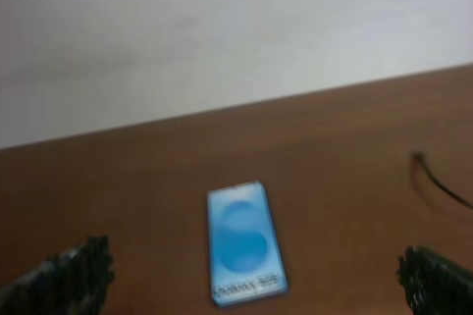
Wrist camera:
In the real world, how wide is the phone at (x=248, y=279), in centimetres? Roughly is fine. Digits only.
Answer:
8
